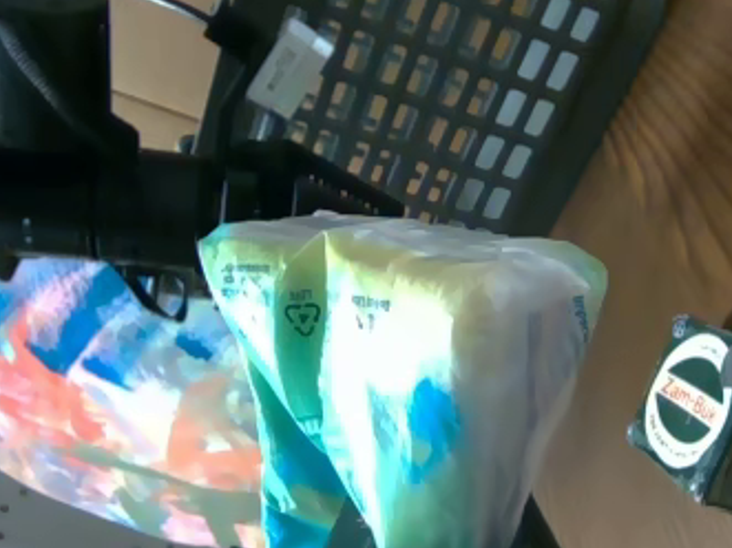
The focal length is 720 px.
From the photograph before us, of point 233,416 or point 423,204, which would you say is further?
point 233,416

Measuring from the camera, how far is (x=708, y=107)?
0.385 meters

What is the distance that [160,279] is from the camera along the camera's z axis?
36.2 centimetres

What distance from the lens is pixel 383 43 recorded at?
1.546 feet

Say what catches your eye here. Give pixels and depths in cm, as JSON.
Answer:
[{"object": "packet", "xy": [405, 392], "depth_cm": 7.4}]

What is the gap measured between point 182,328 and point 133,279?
2.767ft

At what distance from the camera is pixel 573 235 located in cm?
51.4

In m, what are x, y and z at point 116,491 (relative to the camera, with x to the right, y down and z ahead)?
(-0.459, 0.403, 1.356)

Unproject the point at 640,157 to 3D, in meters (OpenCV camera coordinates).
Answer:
(0.176, -0.074, 0.448)

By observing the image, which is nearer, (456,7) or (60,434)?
(456,7)

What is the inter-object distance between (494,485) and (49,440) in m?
1.382

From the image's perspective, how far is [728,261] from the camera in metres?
0.324

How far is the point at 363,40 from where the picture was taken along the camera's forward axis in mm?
469

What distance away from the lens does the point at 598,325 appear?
0.430 m

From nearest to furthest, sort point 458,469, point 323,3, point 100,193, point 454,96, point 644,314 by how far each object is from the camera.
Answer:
point 458,469, point 100,193, point 644,314, point 323,3, point 454,96

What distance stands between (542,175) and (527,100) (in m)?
0.062

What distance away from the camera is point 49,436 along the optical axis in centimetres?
129.9

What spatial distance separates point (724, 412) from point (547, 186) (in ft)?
0.999
